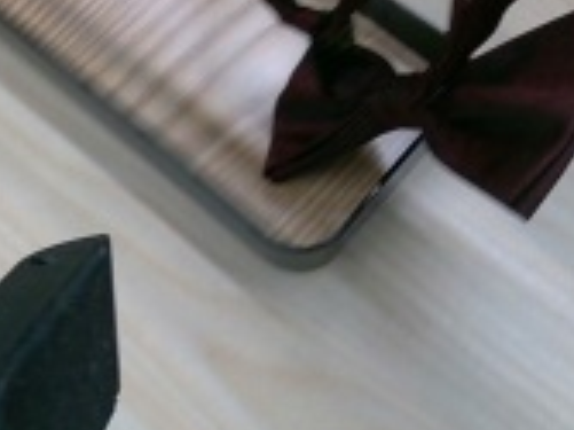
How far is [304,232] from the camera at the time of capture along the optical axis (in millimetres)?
266

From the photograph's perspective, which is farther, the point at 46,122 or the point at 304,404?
the point at 46,122

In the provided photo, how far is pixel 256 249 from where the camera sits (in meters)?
0.27

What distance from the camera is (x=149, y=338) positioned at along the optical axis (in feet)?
0.85

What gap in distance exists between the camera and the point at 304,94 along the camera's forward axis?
26.8 cm

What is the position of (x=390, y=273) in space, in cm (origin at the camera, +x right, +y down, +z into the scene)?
(3.7, 2.1, 26.7)

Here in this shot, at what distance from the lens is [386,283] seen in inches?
10.44

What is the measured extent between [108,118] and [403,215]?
0.11m

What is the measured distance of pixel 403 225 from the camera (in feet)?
0.90

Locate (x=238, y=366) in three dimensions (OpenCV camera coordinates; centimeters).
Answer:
(-1.6, 5.2, 25.6)

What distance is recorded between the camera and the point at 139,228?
0.27 meters

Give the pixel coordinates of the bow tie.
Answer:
(445, 98)

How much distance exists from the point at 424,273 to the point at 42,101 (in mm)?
158

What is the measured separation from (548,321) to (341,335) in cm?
7.3

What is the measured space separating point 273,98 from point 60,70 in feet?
0.26

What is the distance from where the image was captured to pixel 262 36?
11.43 inches
